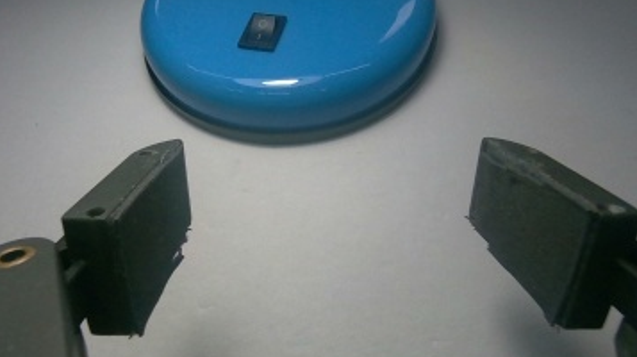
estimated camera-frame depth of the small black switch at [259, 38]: 15.9 centimetres
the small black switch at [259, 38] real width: 1.5 centimetres
